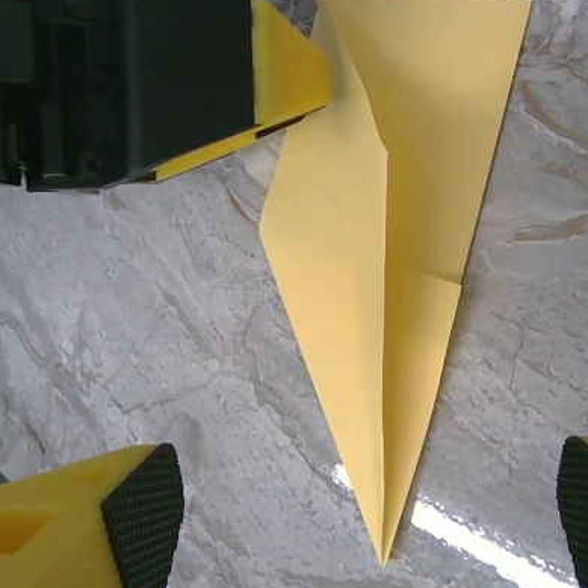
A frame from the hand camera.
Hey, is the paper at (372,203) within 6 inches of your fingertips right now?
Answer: yes
